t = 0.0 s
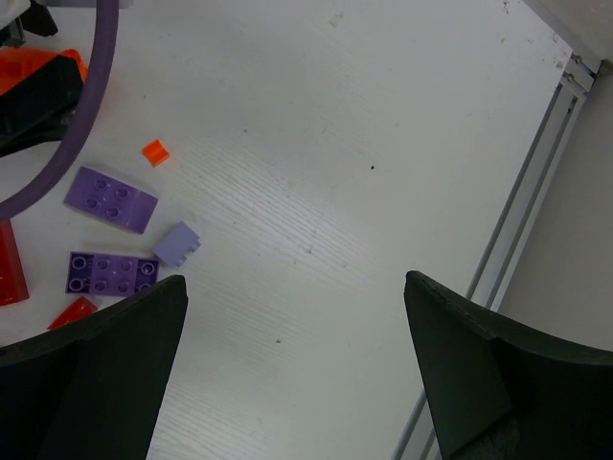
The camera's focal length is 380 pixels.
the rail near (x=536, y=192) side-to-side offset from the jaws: 29 cm to the right
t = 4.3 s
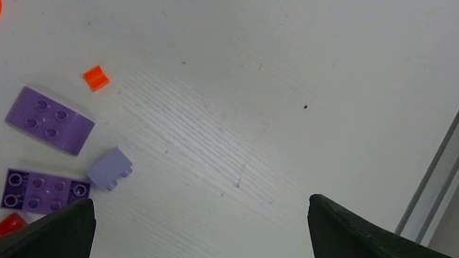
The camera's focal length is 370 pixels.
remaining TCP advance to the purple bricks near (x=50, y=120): 13 cm
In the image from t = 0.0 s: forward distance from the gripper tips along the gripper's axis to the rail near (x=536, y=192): 25 cm
